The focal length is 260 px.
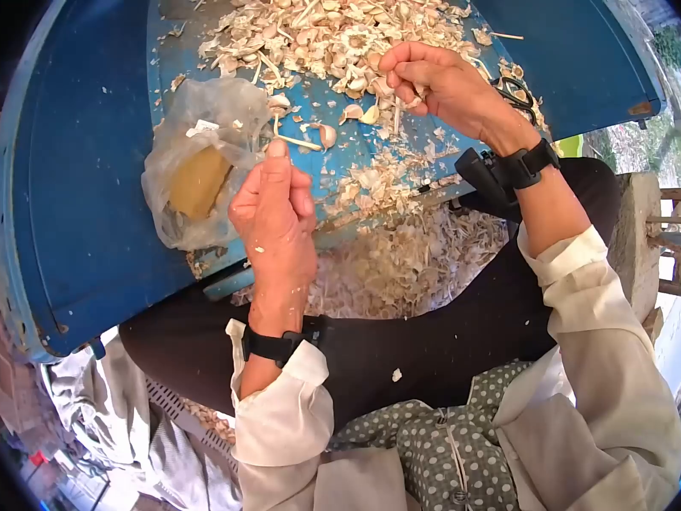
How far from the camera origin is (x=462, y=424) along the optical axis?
0.177 meters

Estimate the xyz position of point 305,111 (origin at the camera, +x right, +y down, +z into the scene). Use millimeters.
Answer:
(-47, -182, 295)

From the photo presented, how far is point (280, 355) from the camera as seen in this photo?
0.211m

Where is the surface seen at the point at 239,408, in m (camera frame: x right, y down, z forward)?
(-0.101, 0.149, 0.210)

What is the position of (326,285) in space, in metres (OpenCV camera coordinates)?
(-0.031, 0.063, 0.558)

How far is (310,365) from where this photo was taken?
208 mm

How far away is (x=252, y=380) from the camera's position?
0.704 feet

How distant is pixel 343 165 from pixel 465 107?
0.162 m

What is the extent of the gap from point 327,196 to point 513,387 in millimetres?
325

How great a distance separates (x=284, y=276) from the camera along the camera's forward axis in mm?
195

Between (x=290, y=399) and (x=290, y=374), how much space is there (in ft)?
0.083

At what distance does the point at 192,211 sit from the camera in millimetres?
262

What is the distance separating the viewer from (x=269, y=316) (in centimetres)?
20.2

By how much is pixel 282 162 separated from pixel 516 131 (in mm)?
195

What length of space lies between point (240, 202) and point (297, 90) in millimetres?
199

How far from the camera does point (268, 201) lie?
173 millimetres

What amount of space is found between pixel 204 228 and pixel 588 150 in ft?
4.616

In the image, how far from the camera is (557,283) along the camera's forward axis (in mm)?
202
